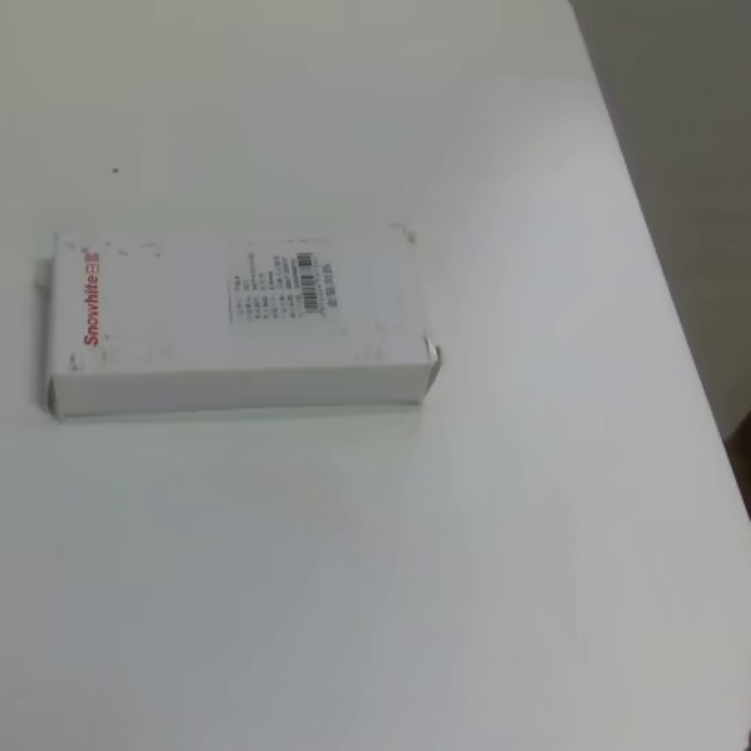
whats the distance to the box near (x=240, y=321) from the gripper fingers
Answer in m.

0.332 metres.

